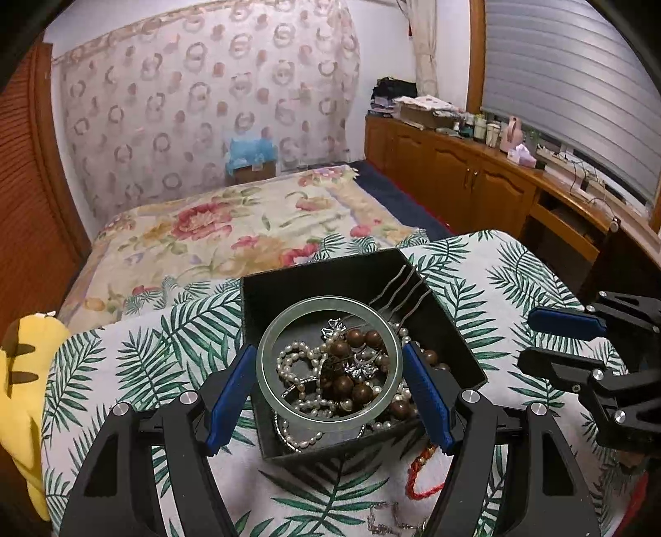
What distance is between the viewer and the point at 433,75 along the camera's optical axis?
1.357 metres

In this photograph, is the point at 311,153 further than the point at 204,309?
Yes

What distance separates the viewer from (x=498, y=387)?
6.51 inches

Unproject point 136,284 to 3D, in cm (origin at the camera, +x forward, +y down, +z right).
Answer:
(63.2, 1.1, -61.3)

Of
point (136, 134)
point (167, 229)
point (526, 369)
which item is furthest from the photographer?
point (136, 134)

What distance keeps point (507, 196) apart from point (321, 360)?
129.9 cm

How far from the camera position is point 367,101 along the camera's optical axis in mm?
1735

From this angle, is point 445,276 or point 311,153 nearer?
point 445,276

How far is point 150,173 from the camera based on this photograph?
1.395m

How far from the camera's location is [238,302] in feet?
0.752

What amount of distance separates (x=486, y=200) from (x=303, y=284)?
1337mm

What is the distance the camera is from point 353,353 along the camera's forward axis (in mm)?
170

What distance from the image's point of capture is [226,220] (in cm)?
91.1

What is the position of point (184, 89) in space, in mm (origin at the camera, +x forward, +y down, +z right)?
(1141, -1309, -995)

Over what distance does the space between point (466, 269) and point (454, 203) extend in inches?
51.26

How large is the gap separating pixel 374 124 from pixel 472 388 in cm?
215.2

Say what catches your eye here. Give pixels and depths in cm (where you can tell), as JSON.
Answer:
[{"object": "metal hair fork", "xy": [399, 289], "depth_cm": 19.1}, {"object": "floral bedspread", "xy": [231, 231], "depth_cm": 84.8}, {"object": "pale green jade bangle", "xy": [271, 345]}, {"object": "red cord bracelet", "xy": [422, 483]}, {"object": "yellow plush toy", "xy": [21, 372]}, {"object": "pearl strand", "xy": [296, 364]}]

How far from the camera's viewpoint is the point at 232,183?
1673 millimetres
